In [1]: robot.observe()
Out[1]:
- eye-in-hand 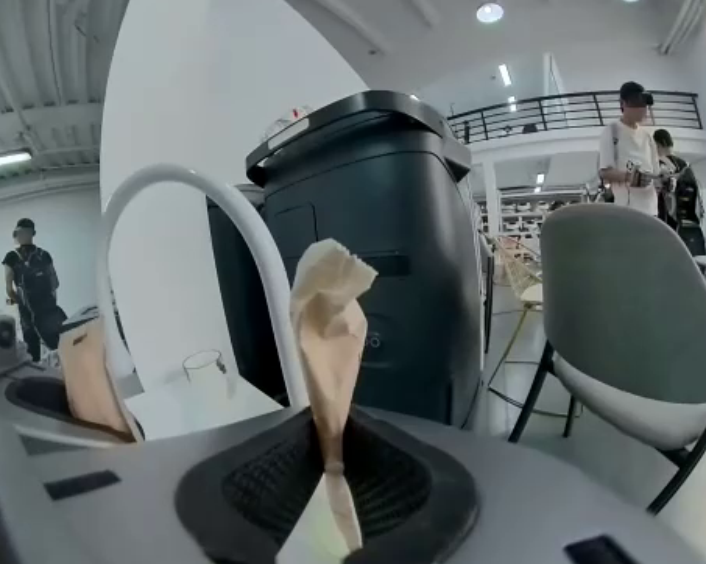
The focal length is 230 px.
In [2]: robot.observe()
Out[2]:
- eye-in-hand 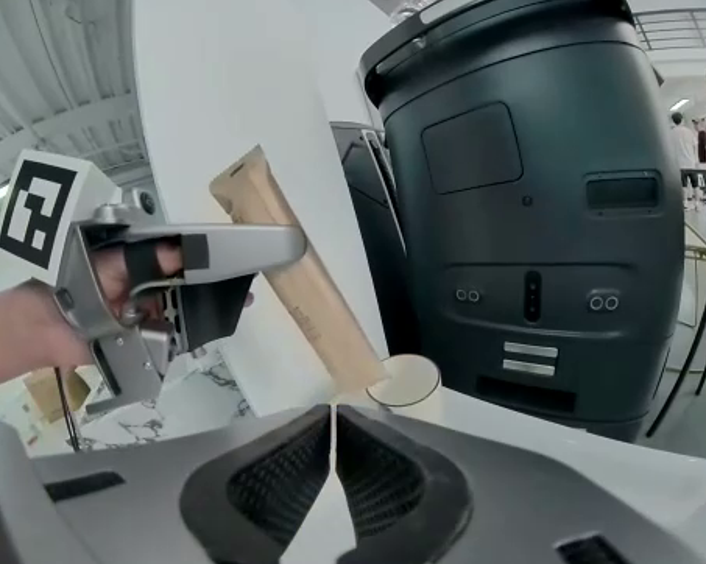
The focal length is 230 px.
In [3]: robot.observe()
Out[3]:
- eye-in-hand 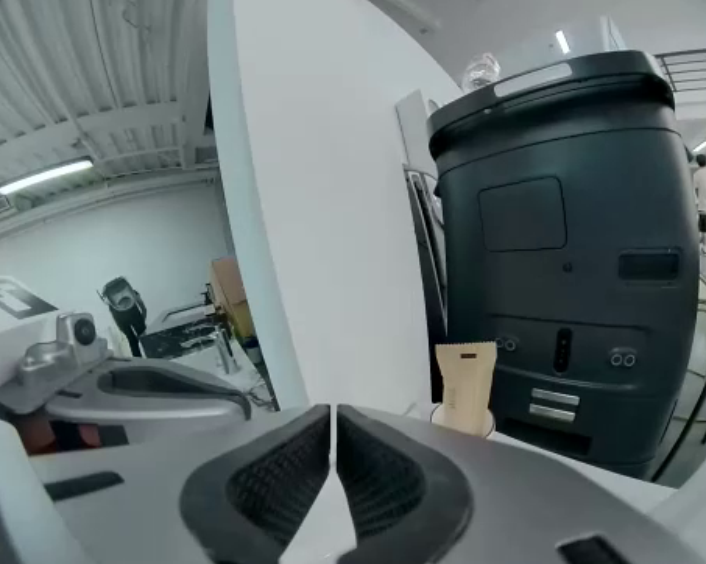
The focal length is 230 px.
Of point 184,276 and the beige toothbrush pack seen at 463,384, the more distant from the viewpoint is point 184,276.
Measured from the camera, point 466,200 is 450 millimetres away.
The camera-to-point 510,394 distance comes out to 443 millimetres.
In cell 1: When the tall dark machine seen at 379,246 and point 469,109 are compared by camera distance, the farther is point 469,109.
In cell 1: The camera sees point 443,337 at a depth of 453 millimetres.
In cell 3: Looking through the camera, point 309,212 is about 259 millimetres away.
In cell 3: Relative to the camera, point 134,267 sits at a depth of 2373 millimetres.
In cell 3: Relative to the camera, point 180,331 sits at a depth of 1055 millimetres.
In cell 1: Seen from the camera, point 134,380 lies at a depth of 538 millimetres.
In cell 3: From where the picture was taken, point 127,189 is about 2216 millimetres away.
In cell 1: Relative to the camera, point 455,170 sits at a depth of 452 millimetres.
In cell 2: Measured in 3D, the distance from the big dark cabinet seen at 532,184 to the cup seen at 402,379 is 328 millimetres.
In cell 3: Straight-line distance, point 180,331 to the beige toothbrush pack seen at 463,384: 1349 millimetres.
